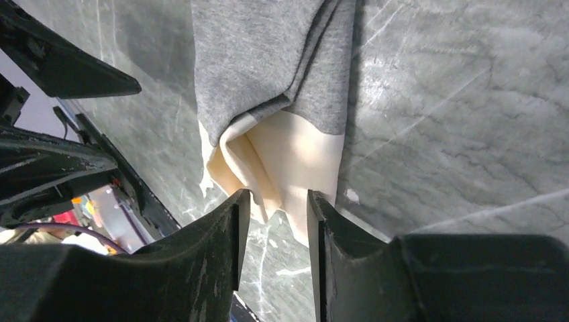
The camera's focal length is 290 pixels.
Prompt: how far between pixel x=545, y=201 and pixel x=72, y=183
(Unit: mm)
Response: 493 mm or so.

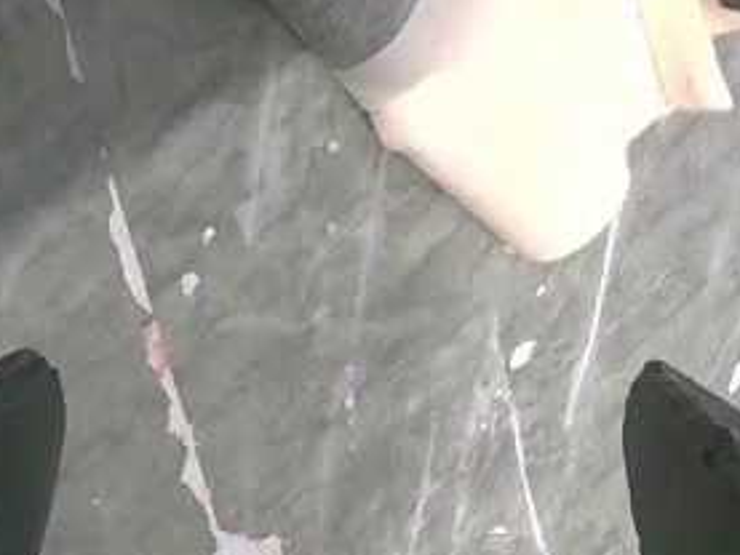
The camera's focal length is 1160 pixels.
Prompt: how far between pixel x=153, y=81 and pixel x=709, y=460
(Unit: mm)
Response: 106 mm or so.

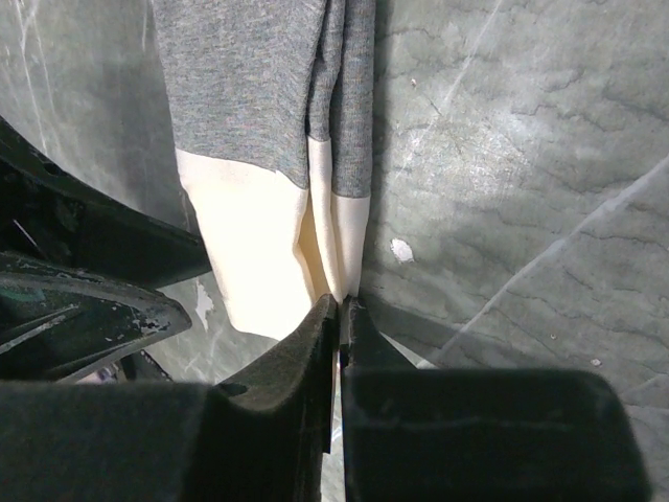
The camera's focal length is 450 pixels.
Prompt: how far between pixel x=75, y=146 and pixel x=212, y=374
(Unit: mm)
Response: 163 mm or so.

